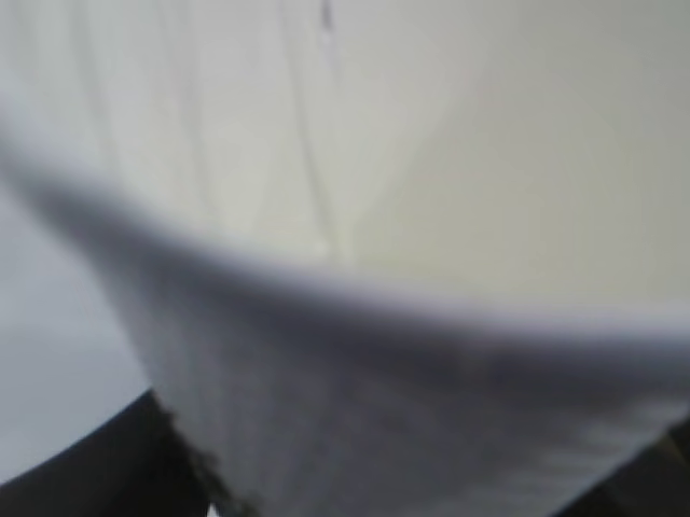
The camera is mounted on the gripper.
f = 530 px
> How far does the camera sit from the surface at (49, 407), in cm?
31.3 cm
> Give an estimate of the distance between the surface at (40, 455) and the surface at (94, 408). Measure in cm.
3.8 cm
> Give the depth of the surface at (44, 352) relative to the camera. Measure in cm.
34.2 cm
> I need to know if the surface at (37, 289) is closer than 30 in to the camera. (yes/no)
yes
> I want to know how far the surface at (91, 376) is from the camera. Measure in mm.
339 mm
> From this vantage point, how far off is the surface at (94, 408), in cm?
32.3 cm
